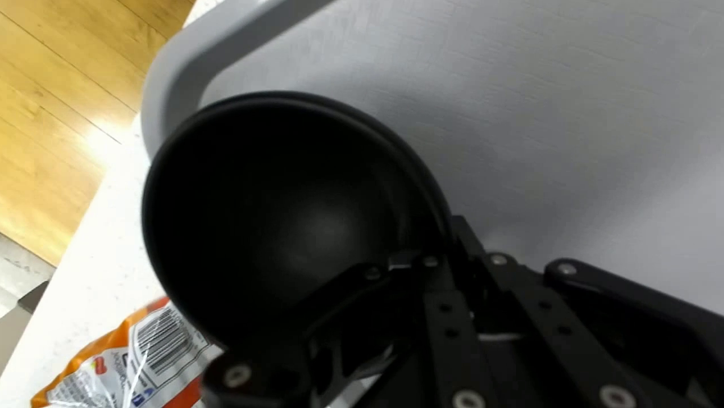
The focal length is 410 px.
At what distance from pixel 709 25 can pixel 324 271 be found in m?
0.193

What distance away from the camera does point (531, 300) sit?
0.321 ft

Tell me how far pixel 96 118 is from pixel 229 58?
4.060 feet

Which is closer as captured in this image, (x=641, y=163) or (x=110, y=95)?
(x=641, y=163)

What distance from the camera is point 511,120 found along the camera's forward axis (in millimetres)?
185

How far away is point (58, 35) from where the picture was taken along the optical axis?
1.096m

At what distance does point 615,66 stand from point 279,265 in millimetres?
174

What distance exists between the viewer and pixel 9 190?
1344 mm

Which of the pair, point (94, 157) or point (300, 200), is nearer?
point (300, 200)

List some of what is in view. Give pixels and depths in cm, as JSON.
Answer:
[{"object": "snack bag", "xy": [154, 351], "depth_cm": 23.2}, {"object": "black bowl", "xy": [281, 209], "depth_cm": 20.1}]

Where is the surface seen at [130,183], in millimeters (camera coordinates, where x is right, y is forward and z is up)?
(-128, 231, 11)

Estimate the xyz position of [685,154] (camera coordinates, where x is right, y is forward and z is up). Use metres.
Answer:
(0.142, 0.181, 0.022)

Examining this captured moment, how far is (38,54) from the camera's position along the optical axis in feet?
3.694

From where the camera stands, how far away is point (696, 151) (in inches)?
7.06

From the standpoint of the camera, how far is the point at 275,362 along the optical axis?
8.9 centimetres

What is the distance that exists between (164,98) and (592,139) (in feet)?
0.635

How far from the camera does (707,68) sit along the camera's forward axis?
0.165 m

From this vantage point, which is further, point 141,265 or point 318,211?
point 141,265
